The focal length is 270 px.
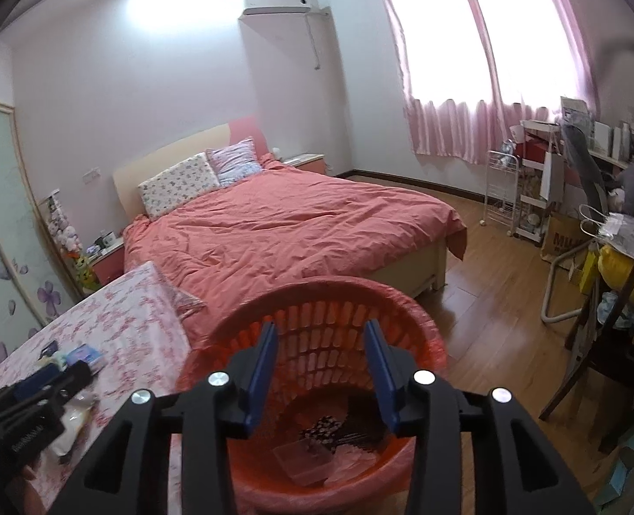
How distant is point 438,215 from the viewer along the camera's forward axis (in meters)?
1.02

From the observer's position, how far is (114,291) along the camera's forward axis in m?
0.44

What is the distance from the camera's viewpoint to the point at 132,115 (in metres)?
1.72

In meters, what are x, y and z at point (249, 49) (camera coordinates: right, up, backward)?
(-0.701, 2.135, -2.058)

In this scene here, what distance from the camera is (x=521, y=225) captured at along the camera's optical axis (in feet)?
4.79

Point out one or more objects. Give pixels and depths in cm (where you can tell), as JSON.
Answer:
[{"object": "wooden floor", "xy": [496, 311], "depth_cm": 104.3}, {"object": "red plastic basket", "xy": [323, 302], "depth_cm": 35.3}, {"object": "clear plastic tray", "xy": [301, 461]}]

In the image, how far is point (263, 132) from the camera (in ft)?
8.20

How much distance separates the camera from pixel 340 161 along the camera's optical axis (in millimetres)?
3129

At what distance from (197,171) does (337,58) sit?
2.10m

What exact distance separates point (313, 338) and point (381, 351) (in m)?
0.30

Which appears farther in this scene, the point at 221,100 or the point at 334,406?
the point at 221,100

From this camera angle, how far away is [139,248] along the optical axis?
56.22 inches

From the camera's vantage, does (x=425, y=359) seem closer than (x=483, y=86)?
Yes

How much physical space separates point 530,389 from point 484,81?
204.4 cm

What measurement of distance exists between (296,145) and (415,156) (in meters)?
1.27

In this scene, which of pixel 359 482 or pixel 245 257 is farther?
pixel 245 257

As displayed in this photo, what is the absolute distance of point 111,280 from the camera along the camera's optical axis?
174.2cm

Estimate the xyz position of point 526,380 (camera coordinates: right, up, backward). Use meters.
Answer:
(0.809, -0.469, -0.712)
